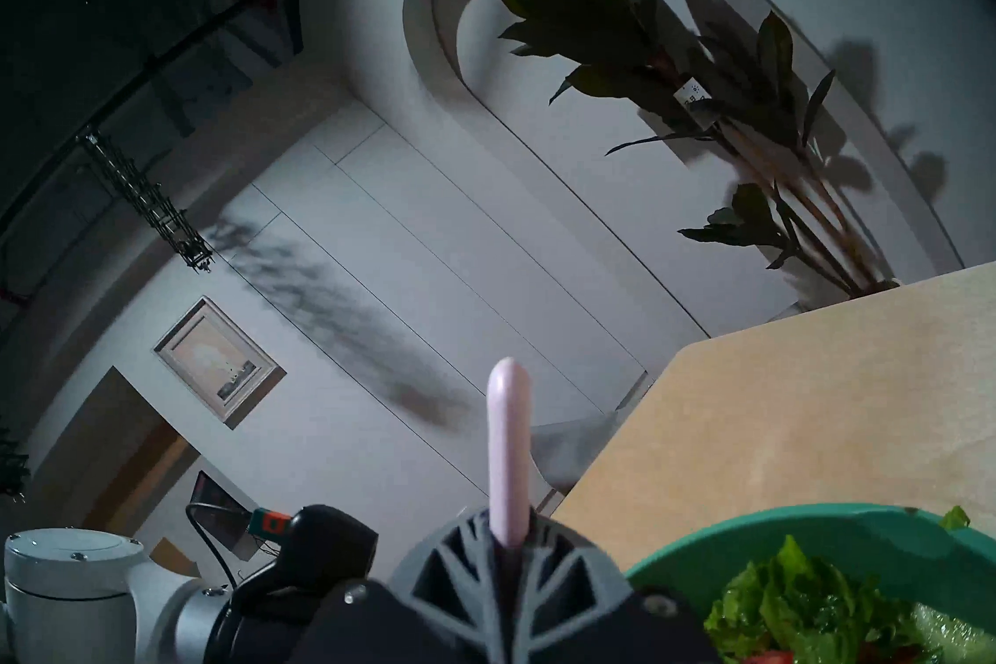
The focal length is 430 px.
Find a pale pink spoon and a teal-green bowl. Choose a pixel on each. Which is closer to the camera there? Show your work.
Pale pink spoon: pixel (505, 444), depth ≈ 9.5 cm
Teal-green bowl: pixel (865, 524), depth ≈ 12.4 cm
Depths: 9.5 < 12.4
Closer: pale pink spoon
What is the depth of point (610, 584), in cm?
8.1
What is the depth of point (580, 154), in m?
1.899
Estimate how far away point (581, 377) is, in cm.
250.0
